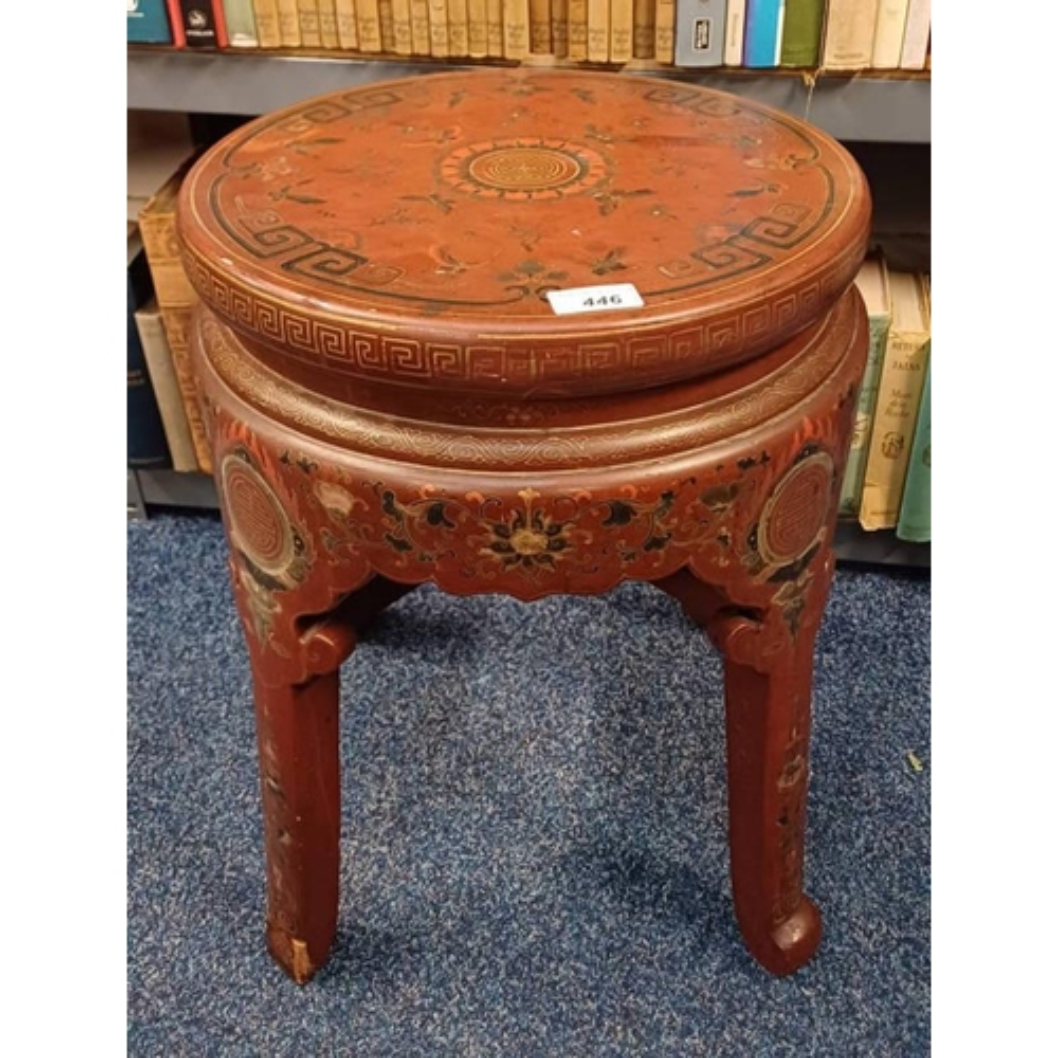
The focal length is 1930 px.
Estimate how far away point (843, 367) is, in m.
1.047
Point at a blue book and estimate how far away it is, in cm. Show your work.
Position in the image: (138, 375)
Edge pixels: (134, 229), (147, 466)
Size in the image = √((147 − 134)² + (466 − 229)²) = 237 px
Real size ≈ 18.6 cm
Distance = focal length × real size ÷ size in the image = 1930 × 18.6 ÷ 237 = 151.5 cm
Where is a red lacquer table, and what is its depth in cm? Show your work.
Position in the image: (530, 407)
Edge pixels: (485, 70), (764, 965)
Size in the image = √((764 − 485)² + (965 − 70)²) = 937 px
Real size ≈ 49.4 cm
Distance = focal length × real size ÷ size in the image = 1930 × 49.4 ÷ 937 = 101.8 cm
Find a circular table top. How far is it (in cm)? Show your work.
Position in the image: (523, 227)
Edge pixels: (180, 233), (866, 227)
Size in the image = √((866 − 180)² + (233 − 227)²) = 686 px
Real size ≈ 36.4 cm
Distance = focal length × real size ÷ size in the image = 1930 × 36.4 ÷ 686 = 102.4 cm
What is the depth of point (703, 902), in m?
1.244
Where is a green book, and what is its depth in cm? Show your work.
Position in the image: (870, 379)
Edge pixels: (851, 517), (881, 257)
Size in the image = √((881 − 851)² + (517 − 257)²) = 262 px
Real size ≈ 19.0 cm
Distance = focal length × real size ÷ size in the image = 1930 × 19.0 ÷ 262 = 140.0 cm
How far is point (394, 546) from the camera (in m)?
1.002
